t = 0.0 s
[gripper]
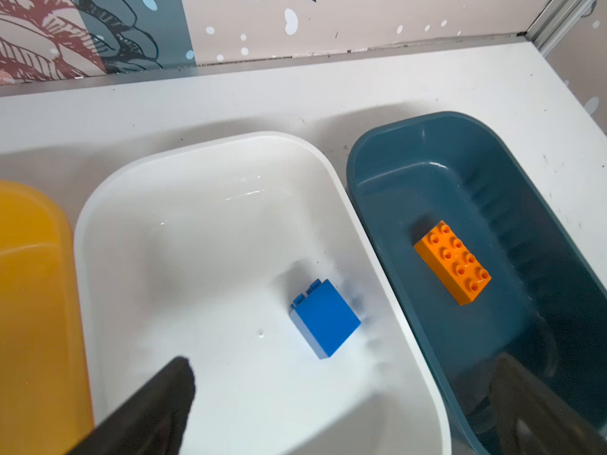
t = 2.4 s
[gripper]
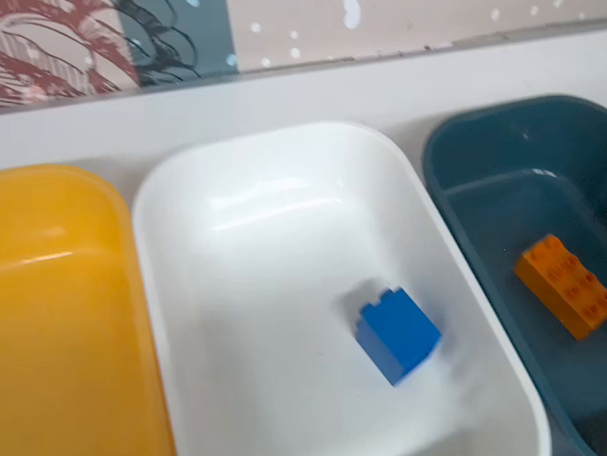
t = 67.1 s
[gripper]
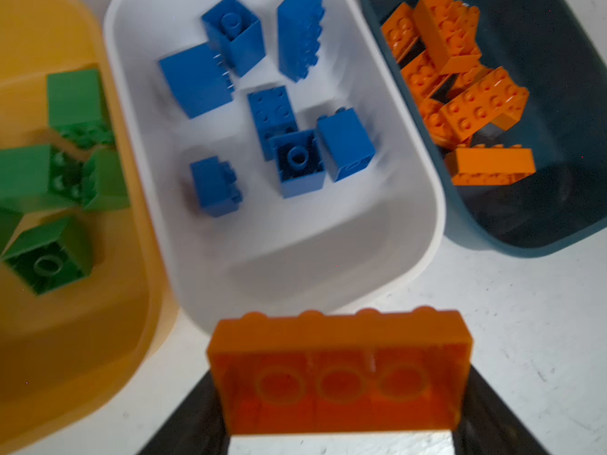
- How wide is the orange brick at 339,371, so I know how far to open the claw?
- About 1.2 inches.
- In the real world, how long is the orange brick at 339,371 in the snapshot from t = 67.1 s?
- About 2.5 inches.
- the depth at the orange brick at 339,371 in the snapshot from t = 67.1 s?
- About 3.1 inches.
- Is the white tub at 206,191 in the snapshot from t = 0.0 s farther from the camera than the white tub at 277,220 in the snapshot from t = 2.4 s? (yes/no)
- No.
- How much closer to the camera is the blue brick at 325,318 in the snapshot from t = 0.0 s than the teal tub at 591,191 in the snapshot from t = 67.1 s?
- 1.5 inches.
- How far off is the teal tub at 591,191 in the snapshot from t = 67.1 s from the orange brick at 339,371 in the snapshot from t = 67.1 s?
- About 10.8 inches.
